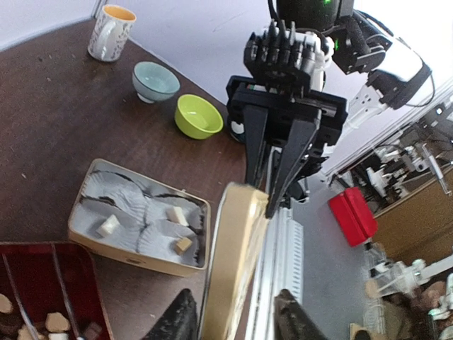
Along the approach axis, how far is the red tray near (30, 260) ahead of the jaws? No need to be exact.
8 cm in the pointing direction.
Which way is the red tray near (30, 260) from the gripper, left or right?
Left, no doubt.
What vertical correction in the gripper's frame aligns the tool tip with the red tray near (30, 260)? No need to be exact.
It's 9 cm down in the gripper's frame.
